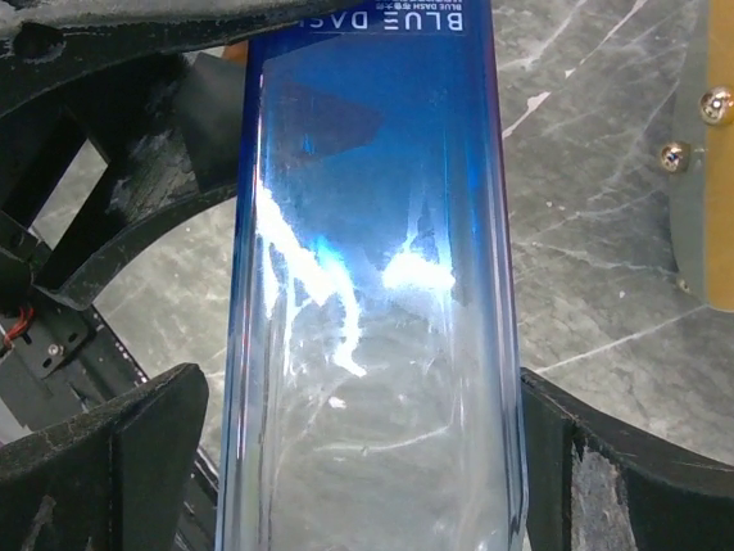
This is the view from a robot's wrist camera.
- How far away from the fingertips is the blue bottle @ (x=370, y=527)? [cm]
- about 5.1 cm
